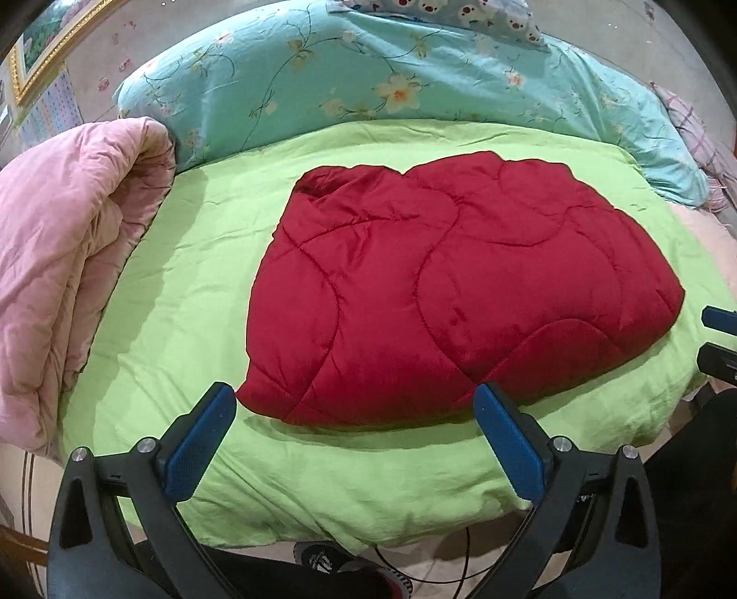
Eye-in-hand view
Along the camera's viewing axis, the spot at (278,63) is 16.6 in out.
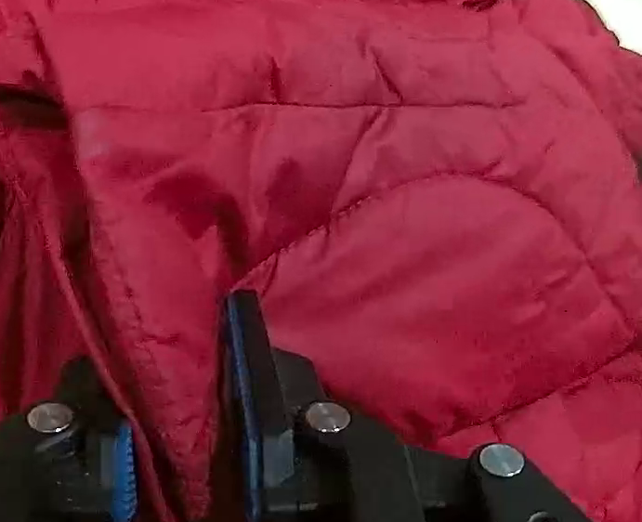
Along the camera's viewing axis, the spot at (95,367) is 3.5 in out.
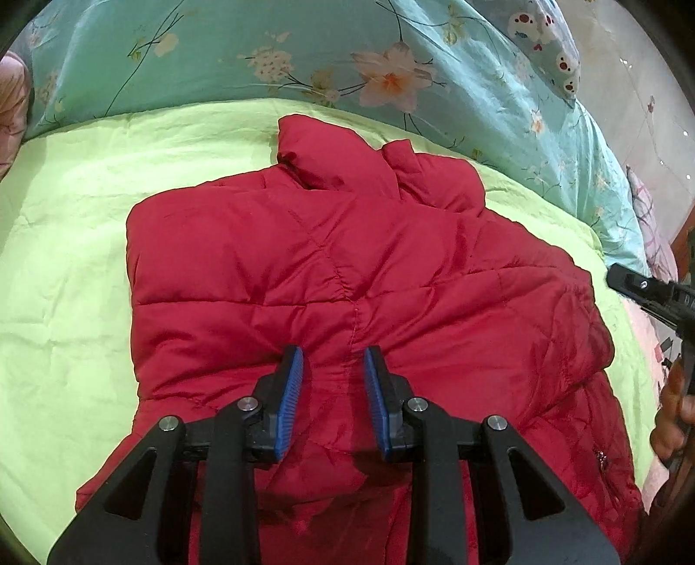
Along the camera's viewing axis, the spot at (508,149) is 14.7 in out.
